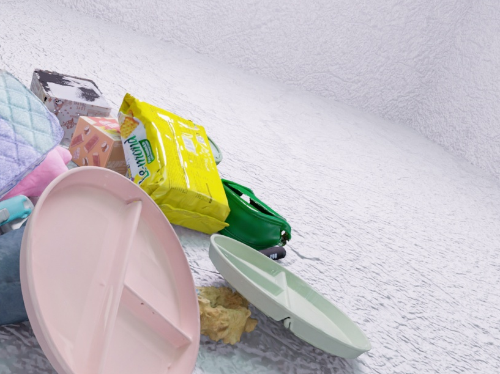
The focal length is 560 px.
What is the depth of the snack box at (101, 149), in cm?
95.7
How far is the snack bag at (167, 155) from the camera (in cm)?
89.3
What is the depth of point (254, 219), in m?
0.891
